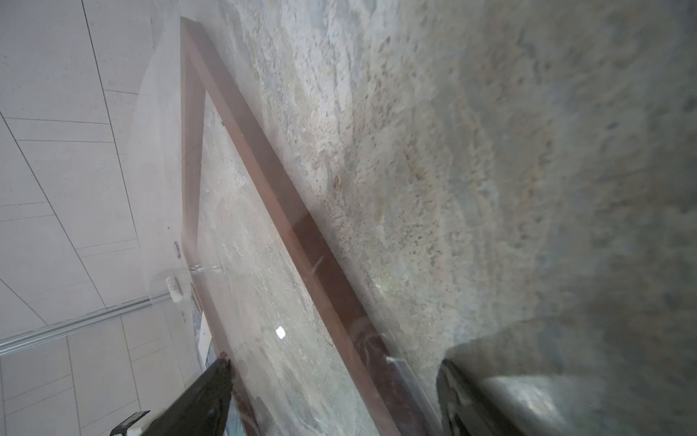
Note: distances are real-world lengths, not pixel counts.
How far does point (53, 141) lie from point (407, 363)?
0.633m

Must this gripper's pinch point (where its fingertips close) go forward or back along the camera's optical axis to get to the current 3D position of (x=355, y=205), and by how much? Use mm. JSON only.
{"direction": "forward", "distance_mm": 20}

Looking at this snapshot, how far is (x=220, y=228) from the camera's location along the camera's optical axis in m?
0.290

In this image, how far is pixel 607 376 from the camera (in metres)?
0.060

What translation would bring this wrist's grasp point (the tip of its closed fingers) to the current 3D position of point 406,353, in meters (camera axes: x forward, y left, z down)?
(0.015, -0.032, -0.001)

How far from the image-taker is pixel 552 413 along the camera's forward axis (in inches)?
2.78

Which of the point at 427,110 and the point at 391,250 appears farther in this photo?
the point at 391,250

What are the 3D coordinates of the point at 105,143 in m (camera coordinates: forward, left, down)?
(0.460, 0.434, -0.162)

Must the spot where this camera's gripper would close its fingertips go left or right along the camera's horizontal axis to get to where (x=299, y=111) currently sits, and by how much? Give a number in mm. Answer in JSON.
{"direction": "left", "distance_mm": 19}

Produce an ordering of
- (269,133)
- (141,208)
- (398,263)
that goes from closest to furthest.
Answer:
(398,263) < (269,133) < (141,208)

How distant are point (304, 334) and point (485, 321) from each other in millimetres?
130

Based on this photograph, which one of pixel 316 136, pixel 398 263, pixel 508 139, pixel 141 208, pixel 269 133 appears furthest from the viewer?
pixel 141 208

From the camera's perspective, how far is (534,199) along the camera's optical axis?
6.5cm

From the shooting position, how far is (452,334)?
90 mm

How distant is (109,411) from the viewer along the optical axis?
2.415 ft

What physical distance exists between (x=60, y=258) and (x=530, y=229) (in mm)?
892

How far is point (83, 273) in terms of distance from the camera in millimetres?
661

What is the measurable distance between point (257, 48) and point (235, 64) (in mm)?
38

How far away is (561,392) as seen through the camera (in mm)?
68

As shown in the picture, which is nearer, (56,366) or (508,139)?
(508,139)

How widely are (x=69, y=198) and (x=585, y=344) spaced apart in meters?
0.756

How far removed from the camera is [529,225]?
0.066 m

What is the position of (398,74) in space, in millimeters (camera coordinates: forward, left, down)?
(86, -22, -53)

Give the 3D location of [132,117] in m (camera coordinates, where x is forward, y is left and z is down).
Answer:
(0.448, 0.373, -0.203)

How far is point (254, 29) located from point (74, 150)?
1.687 ft

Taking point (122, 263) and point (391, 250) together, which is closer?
point (391, 250)

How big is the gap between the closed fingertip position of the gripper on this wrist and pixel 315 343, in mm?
80
